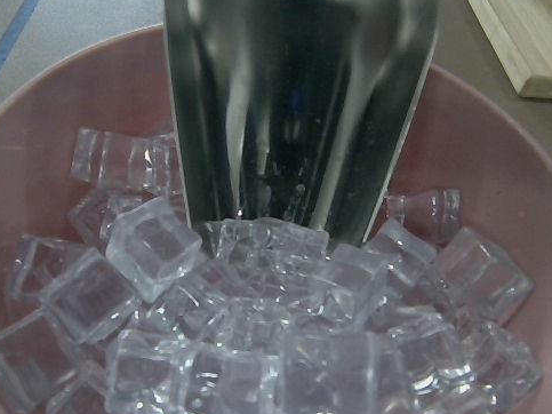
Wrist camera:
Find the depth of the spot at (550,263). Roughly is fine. Maybe 188 mm.
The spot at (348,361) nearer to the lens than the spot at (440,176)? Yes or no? Yes
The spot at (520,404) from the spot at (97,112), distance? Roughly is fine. My estimate is 183 mm.
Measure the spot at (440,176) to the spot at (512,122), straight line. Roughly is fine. That's roughly 37 mm.
